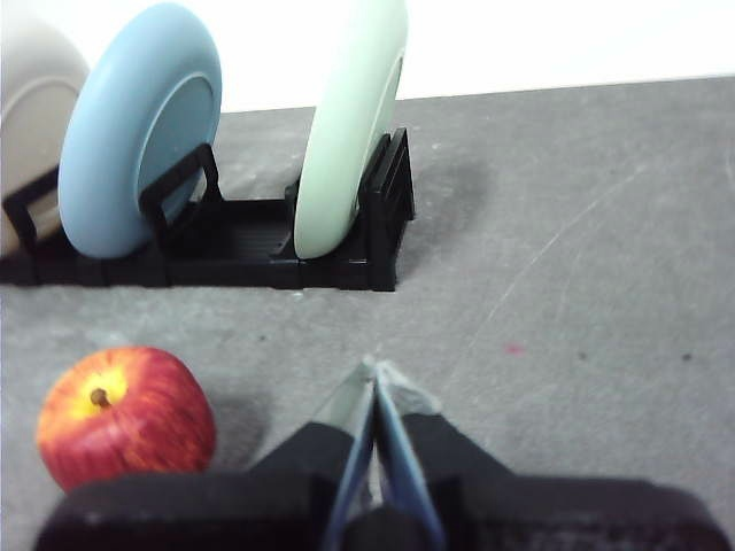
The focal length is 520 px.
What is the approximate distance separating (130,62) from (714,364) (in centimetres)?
37.0

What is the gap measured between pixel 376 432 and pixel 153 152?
1.040 ft

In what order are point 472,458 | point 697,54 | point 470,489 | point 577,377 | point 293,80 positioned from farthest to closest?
1. point 293,80
2. point 697,54
3. point 577,377
4. point 472,458
5. point 470,489

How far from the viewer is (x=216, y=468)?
0.261 meters

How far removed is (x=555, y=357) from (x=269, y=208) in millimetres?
286

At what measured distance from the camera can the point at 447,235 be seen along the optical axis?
16.43 inches

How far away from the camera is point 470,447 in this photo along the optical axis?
0.289 feet

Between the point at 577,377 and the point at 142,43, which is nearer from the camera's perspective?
the point at 577,377

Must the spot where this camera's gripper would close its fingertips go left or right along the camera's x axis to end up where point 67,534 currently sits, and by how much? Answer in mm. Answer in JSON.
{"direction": "left", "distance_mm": 31}

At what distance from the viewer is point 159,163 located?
0.382m

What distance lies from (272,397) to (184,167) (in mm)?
221

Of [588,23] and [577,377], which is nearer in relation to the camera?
[577,377]

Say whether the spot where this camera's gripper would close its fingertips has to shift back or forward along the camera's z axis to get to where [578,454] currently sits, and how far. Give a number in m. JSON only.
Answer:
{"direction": "forward", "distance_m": 0.107}

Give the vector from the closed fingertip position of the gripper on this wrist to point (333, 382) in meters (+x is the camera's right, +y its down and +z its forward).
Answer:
(-0.025, 0.037, 0.165)

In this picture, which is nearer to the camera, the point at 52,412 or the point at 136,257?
the point at 52,412

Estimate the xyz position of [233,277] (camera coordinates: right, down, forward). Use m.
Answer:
(-0.108, 0.002, 0.391)

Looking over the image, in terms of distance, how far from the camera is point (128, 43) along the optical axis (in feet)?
1.016

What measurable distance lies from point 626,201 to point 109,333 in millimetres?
407

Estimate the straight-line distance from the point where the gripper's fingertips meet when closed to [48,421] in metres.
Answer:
0.164

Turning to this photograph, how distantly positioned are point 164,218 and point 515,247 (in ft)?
0.872

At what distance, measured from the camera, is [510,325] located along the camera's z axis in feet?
1.047

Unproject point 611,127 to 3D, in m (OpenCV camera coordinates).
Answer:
(0.250, -0.156, 0.555)

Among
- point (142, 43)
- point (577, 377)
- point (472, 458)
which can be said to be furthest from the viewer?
point (142, 43)

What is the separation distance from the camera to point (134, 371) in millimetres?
232

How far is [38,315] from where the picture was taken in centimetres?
39.6

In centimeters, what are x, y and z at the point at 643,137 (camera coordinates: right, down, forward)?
(26.8, -13.8, 52.3)

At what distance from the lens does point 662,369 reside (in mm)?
275
